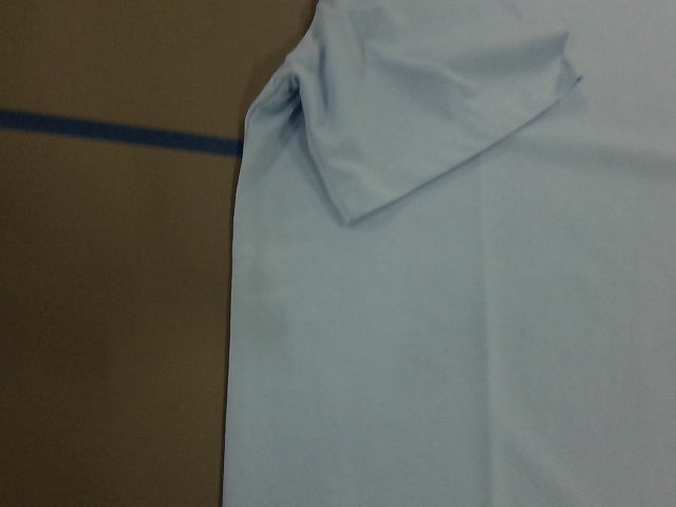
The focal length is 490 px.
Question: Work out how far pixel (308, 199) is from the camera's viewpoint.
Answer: 260 mm

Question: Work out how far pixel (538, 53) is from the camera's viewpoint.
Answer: 309 mm

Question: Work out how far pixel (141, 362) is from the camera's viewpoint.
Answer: 232 mm

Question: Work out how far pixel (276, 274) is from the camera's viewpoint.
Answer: 251 mm

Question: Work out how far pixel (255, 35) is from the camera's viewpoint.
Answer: 269 mm

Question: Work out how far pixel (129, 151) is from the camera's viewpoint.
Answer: 244 mm

